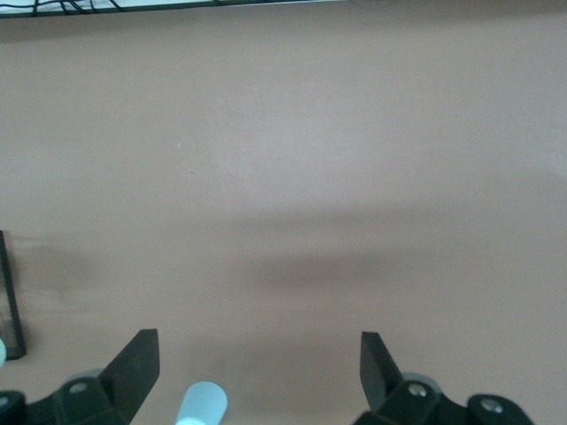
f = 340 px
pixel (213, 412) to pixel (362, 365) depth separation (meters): 0.41
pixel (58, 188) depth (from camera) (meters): 0.57
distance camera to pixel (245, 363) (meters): 0.59
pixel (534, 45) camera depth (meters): 0.52
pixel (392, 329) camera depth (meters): 0.58
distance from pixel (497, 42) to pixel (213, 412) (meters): 0.73
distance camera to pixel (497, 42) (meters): 0.52
